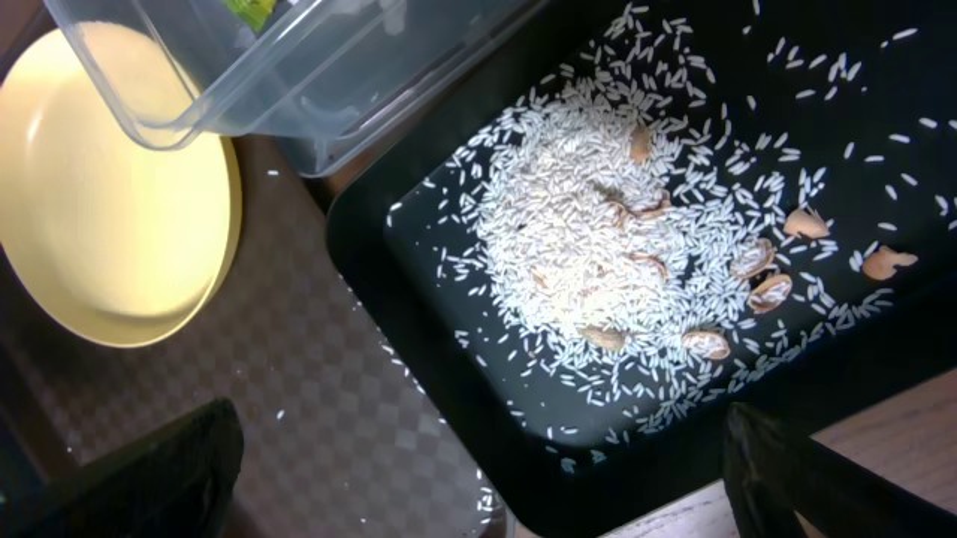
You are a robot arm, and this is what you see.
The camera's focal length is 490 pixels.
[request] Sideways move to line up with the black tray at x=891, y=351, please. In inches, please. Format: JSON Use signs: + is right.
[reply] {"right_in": 6.2}
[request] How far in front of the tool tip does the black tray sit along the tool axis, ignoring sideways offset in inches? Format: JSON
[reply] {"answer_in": 3.2}
